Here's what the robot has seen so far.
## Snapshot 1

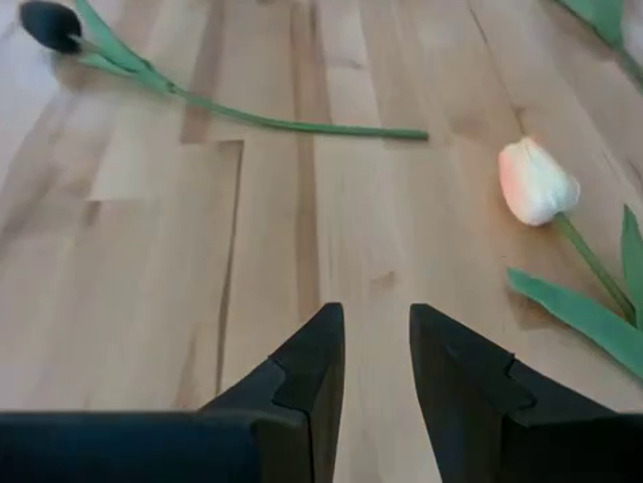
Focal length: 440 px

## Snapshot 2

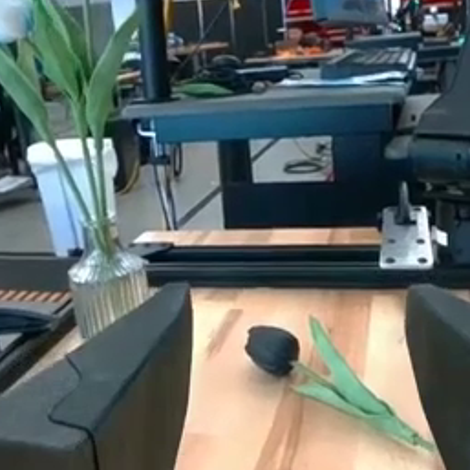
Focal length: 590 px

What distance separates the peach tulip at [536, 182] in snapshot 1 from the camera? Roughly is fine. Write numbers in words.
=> Eight inches.
